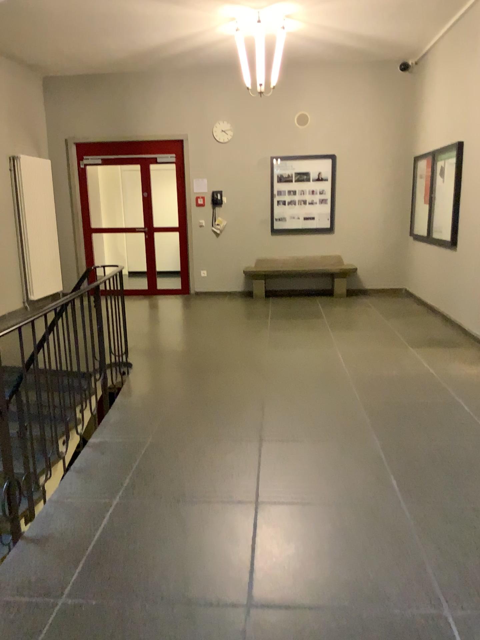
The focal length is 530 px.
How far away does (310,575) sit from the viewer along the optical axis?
2.05 meters

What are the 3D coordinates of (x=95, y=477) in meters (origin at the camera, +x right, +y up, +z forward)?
(-0.77, -0.88, 2.85)

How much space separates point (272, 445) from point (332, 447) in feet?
1.16

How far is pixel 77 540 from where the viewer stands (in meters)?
2.30

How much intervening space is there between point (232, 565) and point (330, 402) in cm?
188

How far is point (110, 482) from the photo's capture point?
2789 mm

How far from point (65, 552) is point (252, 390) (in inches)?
83.1

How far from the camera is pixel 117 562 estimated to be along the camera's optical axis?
2.15 metres

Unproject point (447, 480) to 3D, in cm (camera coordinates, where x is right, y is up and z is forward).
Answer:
(107, -86, 273)

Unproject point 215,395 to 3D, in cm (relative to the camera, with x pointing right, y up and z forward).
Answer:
(-18, -62, 402)

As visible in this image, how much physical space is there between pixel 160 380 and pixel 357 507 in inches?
88.8

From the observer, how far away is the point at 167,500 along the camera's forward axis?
2.60 meters

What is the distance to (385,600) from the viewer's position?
6.27ft

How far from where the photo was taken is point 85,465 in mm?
2988

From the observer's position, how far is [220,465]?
116 inches

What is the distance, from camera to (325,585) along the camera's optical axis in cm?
200

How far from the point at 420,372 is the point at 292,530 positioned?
251cm
